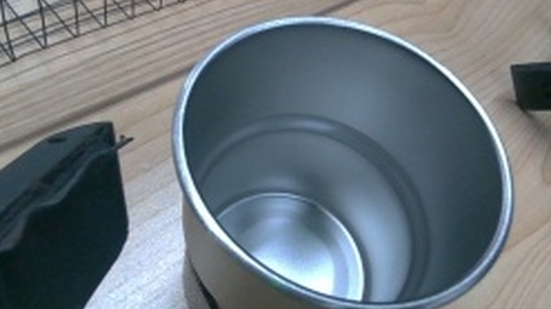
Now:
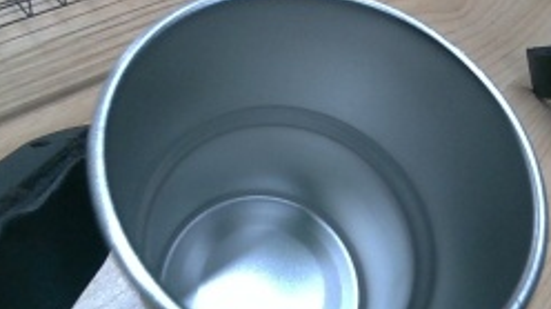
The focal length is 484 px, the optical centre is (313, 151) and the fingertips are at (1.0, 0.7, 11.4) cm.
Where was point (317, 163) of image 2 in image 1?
[328, 164]
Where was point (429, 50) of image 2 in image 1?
[424, 68]
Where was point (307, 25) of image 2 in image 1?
[325, 51]
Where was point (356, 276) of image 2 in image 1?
[361, 259]
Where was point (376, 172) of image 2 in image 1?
[379, 170]
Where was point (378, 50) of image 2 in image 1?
[382, 68]
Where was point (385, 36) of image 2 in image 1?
[388, 57]
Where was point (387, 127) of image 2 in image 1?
[389, 133]
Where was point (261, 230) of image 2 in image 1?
[278, 222]
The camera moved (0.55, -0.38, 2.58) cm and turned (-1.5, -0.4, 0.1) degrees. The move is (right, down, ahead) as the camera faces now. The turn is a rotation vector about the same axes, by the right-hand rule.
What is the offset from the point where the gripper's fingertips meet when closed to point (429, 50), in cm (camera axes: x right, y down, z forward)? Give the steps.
In image 1: (424, 68)
Lens distortion: small
With the camera's turn undone = (424, 68) rotated by (1.5, 0.4, -0.1) degrees = (428, 55)
Shift in y = 55 - 50 = 5 px, too small to triangulate
Estimated depth ≈ 10.8 cm
Right of the camera = (x - centre x) · depth / focal length = (429 - 313) · 10.8 / 484 = 2.6 cm
Down from the camera = (y - centre y) · depth / focal length = (50 - 151) · 10.8 / 484 = -2.3 cm
Offset = (right, down, depth) - fingertips = (2.6, -2.3, 10.8) - (1.0, 0.7, 11.4) = (1.6, -3.0, -0.6) cm
Between the fingers? no
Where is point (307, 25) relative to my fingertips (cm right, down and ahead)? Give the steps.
In image 1: (325, 51)
Lens distortion: small
With the camera's turn undone = (325, 51) rotated by (1.5, 0.4, -0.1) degrees = (328, 38)
Shift in x = 328 - 307 = 21 px
Pixels from centre = 328 - 313 = 15 px
Depth = (focal length · move right - pixels from centre · move ahead) / shift = (484 · 0.55 - 15 · 2.58) / 21 = (266.2 - 38.7) / 21 = 227.5 / 21 = 10.8 cm
Right of the camera = (x - centre x) · depth / focal length = (307 - 313) · 10.8 / 484 = -0.1 cm
Down from the camera = (y - centre y) · depth / focal length = (25 - 151) · 10.8 / 484 = -2.8 cm
Offset = (right, down, depth) - fingertips = (-0.1, -2.8, 10.8) - (1.0, 0.7, 11.4) = (-1.1, -3.5, -0.6) cm
Between the fingers? no
